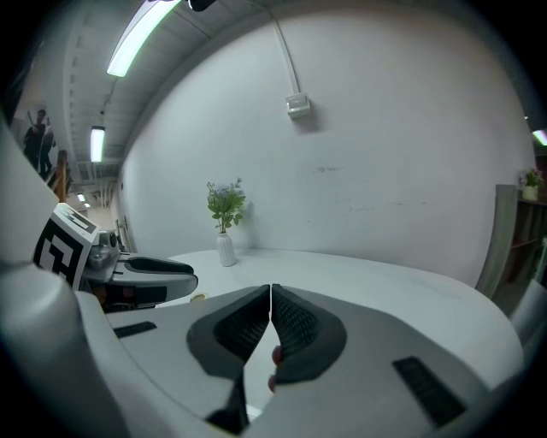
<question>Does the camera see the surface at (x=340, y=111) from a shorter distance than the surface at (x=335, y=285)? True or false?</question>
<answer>false</answer>
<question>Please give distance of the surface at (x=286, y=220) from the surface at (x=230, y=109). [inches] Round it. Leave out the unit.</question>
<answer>24</answer>
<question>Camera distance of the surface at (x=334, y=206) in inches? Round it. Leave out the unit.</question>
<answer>17</answer>
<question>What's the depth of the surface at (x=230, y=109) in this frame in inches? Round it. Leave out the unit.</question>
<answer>20</answer>
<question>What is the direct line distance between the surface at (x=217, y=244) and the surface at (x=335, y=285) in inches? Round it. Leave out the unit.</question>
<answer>15</answer>
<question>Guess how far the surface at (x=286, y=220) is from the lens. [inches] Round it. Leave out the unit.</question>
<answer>20</answer>
